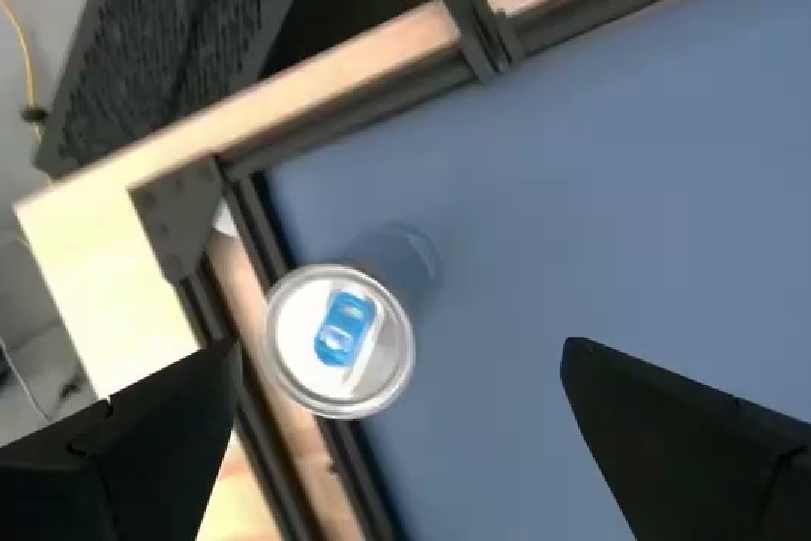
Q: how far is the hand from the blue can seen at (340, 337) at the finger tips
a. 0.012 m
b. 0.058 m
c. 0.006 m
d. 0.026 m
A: b
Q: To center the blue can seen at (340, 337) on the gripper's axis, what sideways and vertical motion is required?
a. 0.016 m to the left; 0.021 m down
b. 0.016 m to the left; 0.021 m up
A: a
